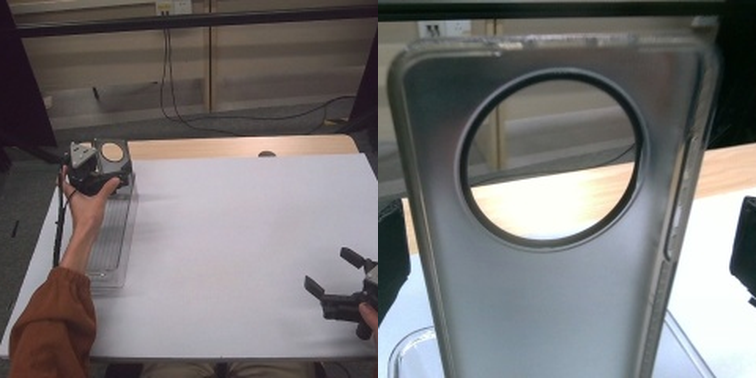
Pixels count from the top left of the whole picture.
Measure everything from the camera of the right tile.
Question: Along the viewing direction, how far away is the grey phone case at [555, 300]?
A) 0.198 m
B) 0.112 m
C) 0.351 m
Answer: B

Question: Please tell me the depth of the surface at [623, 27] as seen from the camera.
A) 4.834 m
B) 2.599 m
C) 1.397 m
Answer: C

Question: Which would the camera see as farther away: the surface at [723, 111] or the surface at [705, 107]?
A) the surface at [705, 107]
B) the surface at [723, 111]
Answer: B

